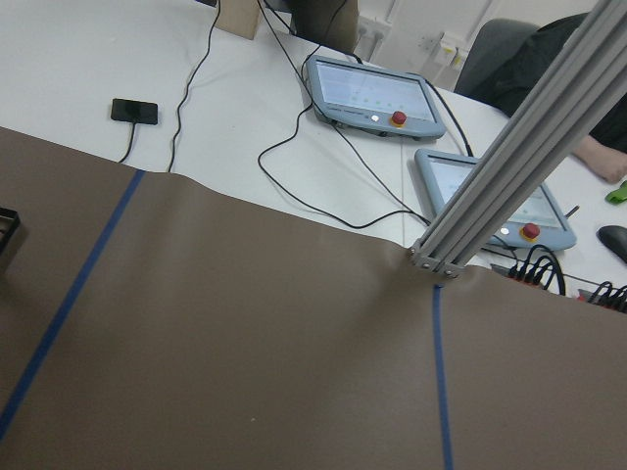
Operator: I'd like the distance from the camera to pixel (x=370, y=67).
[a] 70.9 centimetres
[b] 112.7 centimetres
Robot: [b] 112.7 centimetres
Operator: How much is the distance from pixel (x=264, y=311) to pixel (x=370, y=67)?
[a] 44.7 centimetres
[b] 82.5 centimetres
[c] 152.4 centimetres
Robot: [b] 82.5 centimetres
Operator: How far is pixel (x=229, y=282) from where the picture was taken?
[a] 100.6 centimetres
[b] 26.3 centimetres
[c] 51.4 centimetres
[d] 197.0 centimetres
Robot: [c] 51.4 centimetres
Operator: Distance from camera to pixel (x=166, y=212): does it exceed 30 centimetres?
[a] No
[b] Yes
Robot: [b] Yes
